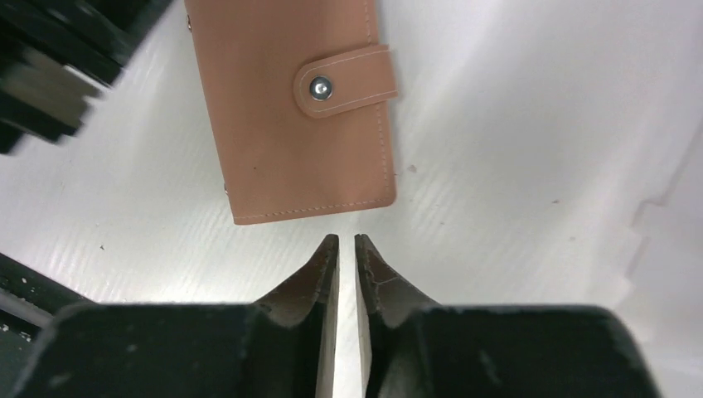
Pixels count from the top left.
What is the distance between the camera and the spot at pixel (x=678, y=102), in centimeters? 15.6
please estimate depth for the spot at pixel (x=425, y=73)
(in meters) 0.159
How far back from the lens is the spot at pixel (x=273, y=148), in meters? 0.152
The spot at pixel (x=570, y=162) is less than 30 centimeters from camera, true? Yes.
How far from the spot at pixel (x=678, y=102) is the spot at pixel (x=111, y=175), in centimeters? 26.7
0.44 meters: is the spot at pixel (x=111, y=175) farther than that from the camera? No.
